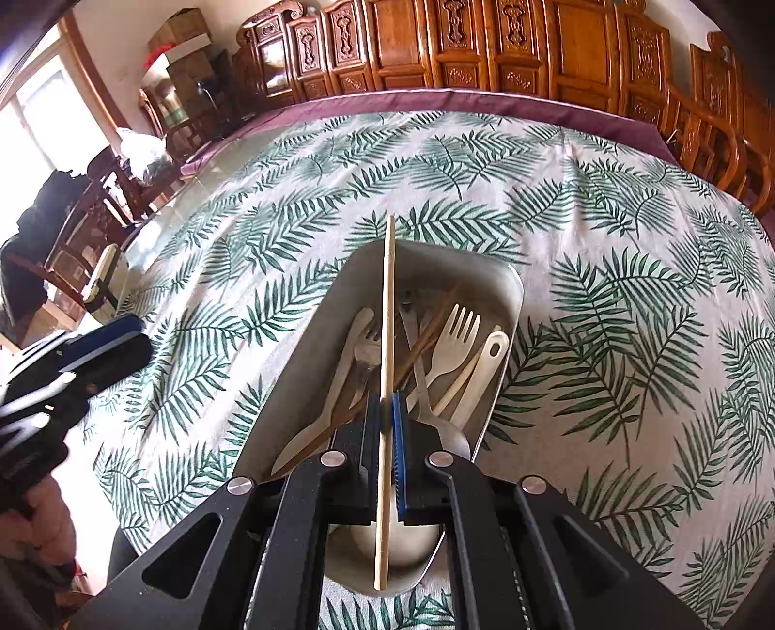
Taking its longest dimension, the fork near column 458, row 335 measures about 5 cm.
